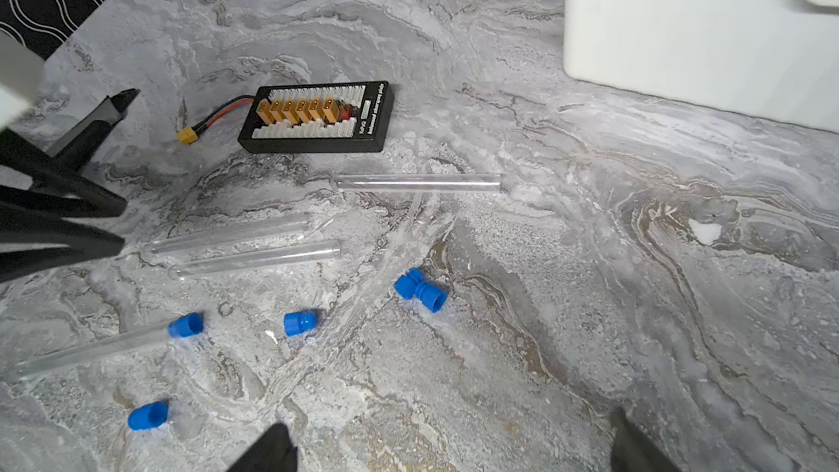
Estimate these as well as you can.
- A curtain drawn sideways across the camera's view hides the blue stopper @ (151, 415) sooner than the test tube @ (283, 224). Was it drawn from the left or right?
= left
- Quick one: tapping the test tube to move it farther from the blue stopper. right or left side, as seen in the image?
= left
- If the image is read out row by row starting from the top, is the blue stopper reached before the test tube?
= no
